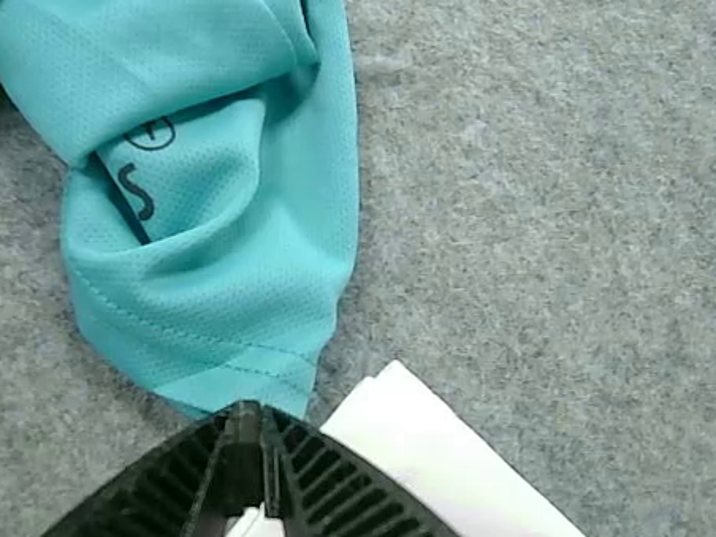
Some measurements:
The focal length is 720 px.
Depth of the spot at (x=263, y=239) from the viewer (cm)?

~15.5cm

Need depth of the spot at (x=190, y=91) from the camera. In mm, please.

~152mm

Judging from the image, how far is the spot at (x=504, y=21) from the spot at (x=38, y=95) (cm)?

~13.8cm

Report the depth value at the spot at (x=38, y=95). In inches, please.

~5.7in

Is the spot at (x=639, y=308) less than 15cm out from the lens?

no

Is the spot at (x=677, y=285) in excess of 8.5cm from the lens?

yes

